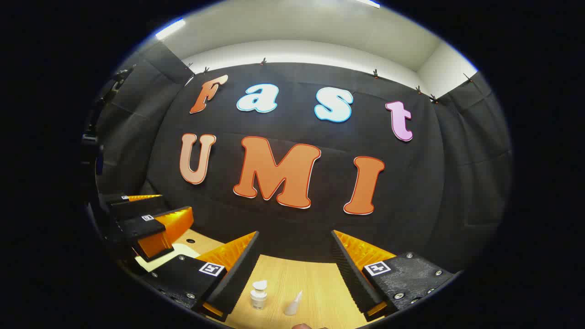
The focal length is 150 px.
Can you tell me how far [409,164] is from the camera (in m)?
0.580

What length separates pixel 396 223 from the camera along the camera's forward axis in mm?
577

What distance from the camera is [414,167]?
0.576 meters

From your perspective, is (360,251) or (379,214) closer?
(360,251)

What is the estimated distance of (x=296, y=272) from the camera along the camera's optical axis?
527mm

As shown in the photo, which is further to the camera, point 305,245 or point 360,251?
point 305,245

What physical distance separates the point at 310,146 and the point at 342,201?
0.303 metres

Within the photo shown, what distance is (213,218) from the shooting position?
25.38 inches

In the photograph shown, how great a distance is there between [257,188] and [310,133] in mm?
356

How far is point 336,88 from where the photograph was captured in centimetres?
65.5

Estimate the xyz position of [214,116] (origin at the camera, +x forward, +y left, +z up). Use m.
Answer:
(0.682, 0.444, 0.331)

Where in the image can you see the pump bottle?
(258, 295)

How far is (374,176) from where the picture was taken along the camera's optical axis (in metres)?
0.592

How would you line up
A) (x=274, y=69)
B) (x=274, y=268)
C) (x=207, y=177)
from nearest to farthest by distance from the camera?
(x=274, y=268) → (x=207, y=177) → (x=274, y=69)

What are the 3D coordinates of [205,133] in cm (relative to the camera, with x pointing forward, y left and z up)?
(66.3, 47.8, 21.4)

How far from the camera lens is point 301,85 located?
0.679 metres

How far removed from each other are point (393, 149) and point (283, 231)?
687 millimetres

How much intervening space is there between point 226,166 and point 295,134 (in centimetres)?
35.7
